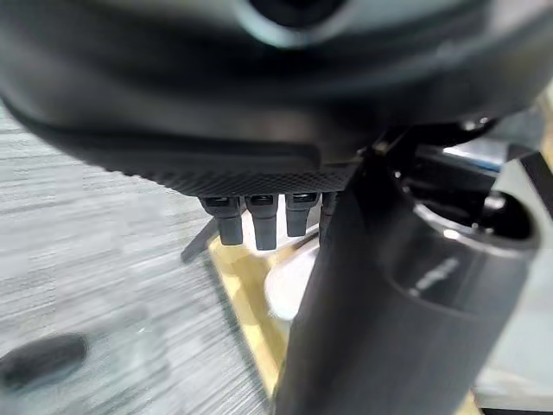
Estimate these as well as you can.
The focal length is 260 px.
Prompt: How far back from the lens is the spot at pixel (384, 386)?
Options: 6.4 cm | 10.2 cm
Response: 6.4 cm

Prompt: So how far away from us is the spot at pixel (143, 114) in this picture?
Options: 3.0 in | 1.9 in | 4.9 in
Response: 1.9 in

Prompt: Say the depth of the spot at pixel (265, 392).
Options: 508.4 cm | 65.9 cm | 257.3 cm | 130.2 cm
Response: 65.9 cm

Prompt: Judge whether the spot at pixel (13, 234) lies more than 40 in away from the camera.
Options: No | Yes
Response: No

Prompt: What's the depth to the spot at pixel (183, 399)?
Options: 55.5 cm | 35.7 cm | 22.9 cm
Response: 55.5 cm

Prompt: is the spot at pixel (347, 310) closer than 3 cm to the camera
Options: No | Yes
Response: No

